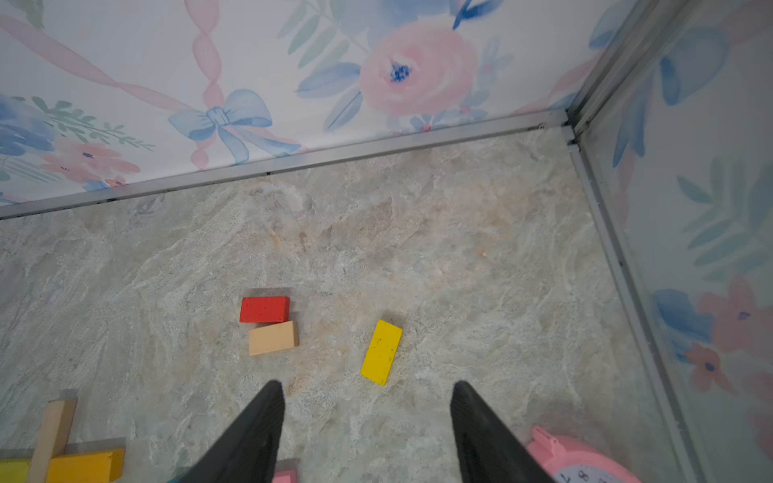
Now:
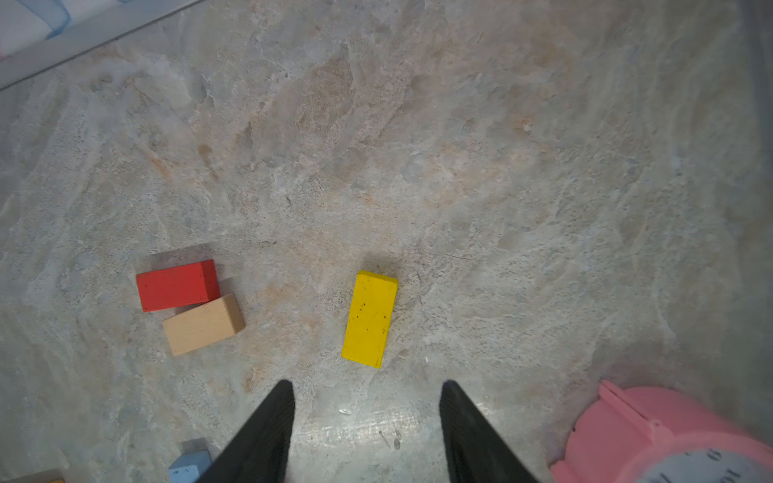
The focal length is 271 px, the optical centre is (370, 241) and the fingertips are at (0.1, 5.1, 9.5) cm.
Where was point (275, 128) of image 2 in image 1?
[345, 230]
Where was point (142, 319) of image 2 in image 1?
[231, 329]
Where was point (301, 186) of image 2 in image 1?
[353, 263]
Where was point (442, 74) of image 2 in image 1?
[440, 220]
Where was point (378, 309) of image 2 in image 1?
[388, 344]
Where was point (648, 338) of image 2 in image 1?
[563, 398]
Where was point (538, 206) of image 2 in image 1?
[491, 299]
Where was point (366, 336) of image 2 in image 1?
[378, 361]
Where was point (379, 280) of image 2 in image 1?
[392, 325]
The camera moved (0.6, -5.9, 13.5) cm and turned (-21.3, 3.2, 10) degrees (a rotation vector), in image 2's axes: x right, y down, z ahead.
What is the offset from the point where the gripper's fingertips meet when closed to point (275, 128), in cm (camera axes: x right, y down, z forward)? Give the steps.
Match in image 1: (345, 230)
Lens distortion: small
Corrected for the turn = (345, 230) rotated by (21.3, -3.2, -10) degrees = (316, 129)
Shift in x = 316 - 275 = 41 px
Pixels from centre = 316 - 370 = -54 px
Depth = (focal length * move right - pixels from centre * move ahead) / shift = (271 * 0.6 - (-54) * 13.5) / 41 = (162.6 - (-729)) / 41 = 891.6 / 41 = 21.7 cm
Right of the camera ~ -7.6 cm
Down from the camera ~ -8.5 cm
Offset = (right, down, depth) - fingertips = (-7.6, -8.5, 21.7) - (0.1, 5.1, 9.5) = (-7.7, -13.6, 12.2) cm
Between the fingers? no
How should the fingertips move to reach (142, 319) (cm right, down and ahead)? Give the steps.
Match in image 1: (231, 329)
Lens distortion: small
Corrected for the turn = (231, 329) rotated by (21.3, -3.2, -10) degrees = (229, 250)
Shift in x = 229 - 142 = 87 px
Pixels from centre = 229 - 370 = -141 px
Depth = (focal length * move right - pixels from centre * move ahead) / shift = (271 * 0.6 - (-141) * 13.5) / 87 = (162.6 - (-1903.5)) / 87 = 2066.1 / 87 = 23.7 cm
Right of the camera ~ -19.9 cm
Down from the camera ~ 6.4 cm
Offset = (right, down, depth) - fingertips = (-19.9, 6.4, 23.7) - (0.1, 5.1, 9.5) = (-20.0, 1.3, 14.2) cm
Between the fingers? no
